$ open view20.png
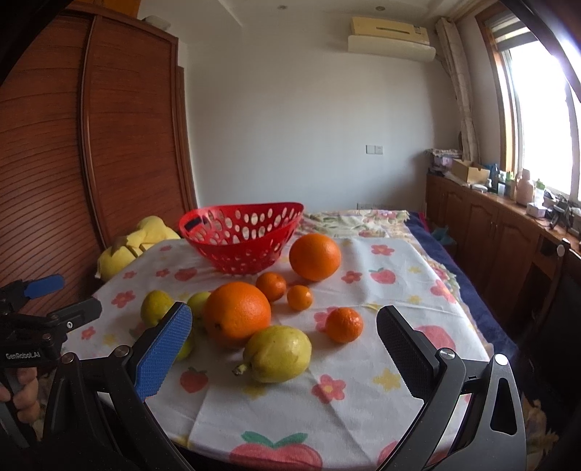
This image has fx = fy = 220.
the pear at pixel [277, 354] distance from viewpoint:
18.2 centimetres
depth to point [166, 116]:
106.6 centimetres
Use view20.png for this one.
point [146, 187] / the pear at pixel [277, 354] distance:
115.7 centimetres
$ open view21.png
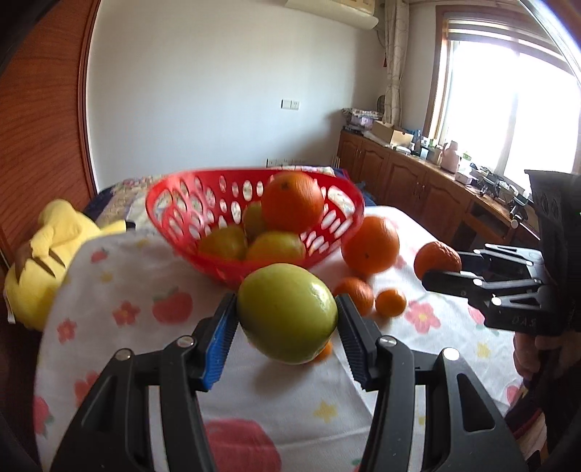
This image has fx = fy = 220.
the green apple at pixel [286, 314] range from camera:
9.3 centimetres
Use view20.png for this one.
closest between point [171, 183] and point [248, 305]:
Point [248, 305]
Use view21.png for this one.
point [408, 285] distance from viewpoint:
28.3 centimetres
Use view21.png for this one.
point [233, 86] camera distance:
154.9 centimetres
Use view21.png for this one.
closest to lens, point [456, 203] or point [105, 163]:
Point [456, 203]
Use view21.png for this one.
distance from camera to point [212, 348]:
7.5 centimetres
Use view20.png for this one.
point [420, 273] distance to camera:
35.8 centimetres
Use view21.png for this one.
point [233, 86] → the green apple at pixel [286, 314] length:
205.2 centimetres
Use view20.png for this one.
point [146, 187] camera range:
100.1 centimetres
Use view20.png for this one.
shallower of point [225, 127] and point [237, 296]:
Point [237, 296]
